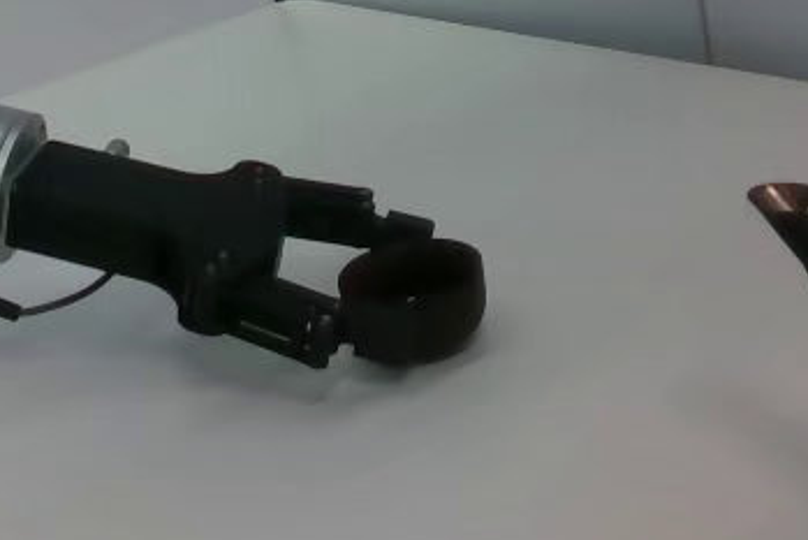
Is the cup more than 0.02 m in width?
Yes

